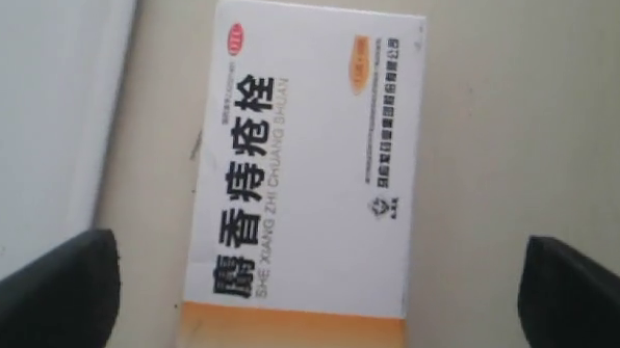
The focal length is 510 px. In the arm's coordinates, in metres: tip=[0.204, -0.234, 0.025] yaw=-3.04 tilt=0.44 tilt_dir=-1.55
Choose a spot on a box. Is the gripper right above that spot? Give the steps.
Box: at (314, 178)
Where the gripper would land: (328, 270)
Error right in the picture ≈ -0.003 m
Error up in the picture ≈ 0.021 m
Picture right, in the arm's axes = (cos(yaw), sin(yaw)) = (cos(-3.04), sin(-3.04)) = (-0.995, -0.101)
Picture up, in the arm's axes = (-sin(yaw), cos(yaw)) = (0.101, -0.995)
Move = error right · picture right + error up · picture up = -0.003 · (-0.995, -0.101) + 0.021 · (0.101, -0.995) = (0.005, -0.021) m
Target = tip + move = (0.204, -0.234) + (0.005, -0.021) = (0.209, -0.255) m
Length of the move = √(0.005² + (-0.021)²) = 0.022 m
Lined up (within 0.02 m)? 0.022 ≥ 0.02, so no
